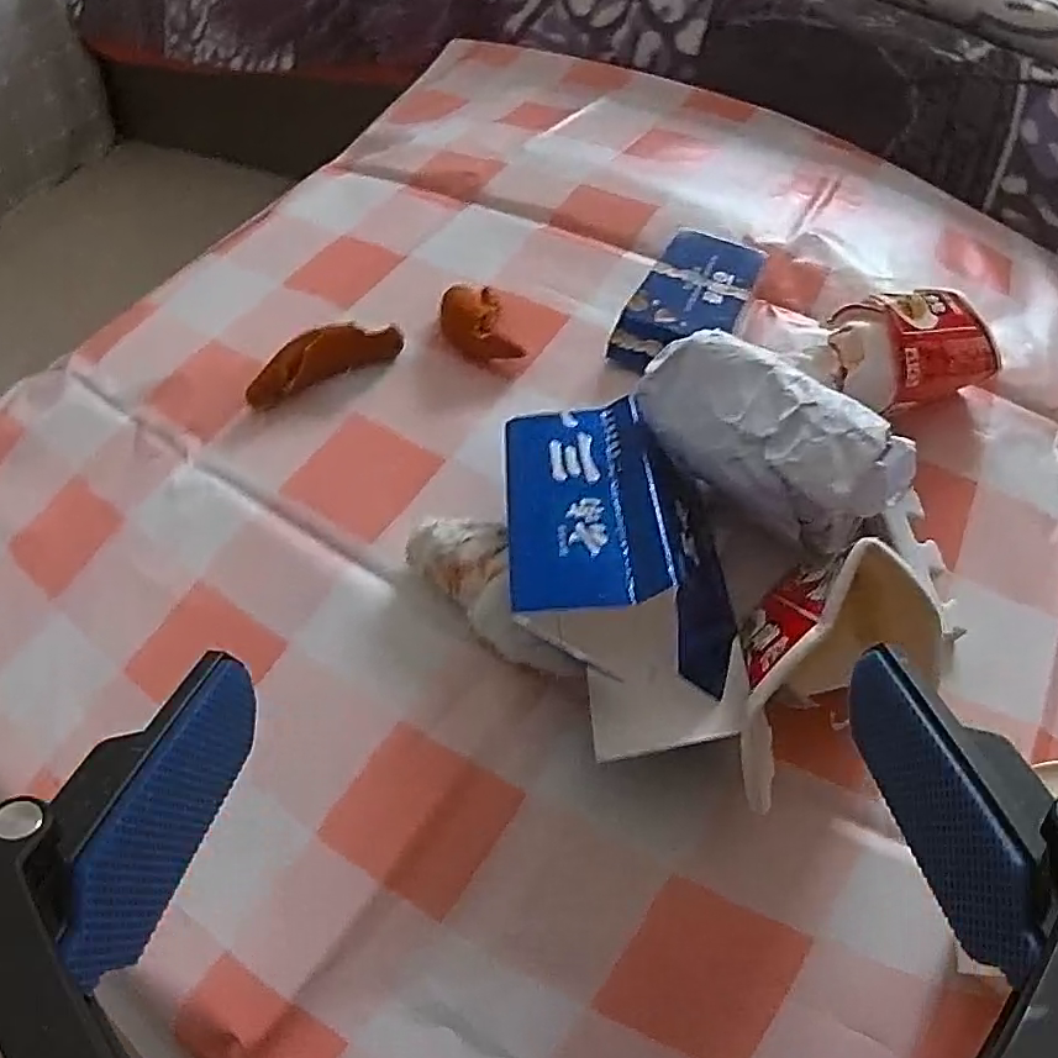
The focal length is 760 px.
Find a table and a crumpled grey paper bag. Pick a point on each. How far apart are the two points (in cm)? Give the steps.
Table: pixel (369, 804), depth ≈ 25.1 cm
Crumpled grey paper bag: pixel (766, 433), depth ≈ 26.7 cm
Offset in the image plane ≈ 19.7 cm
Depth offset = 26.7 − 25.1 = 1.6 cm
Distance = √(offset in the image plane² + depth offset²) = √(19.7² + 1.6²) = 19.8 cm
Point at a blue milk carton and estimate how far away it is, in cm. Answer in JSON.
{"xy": [587, 519], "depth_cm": 27.9}
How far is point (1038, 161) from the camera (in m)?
0.490
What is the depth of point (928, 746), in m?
0.083
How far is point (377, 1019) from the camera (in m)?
0.200
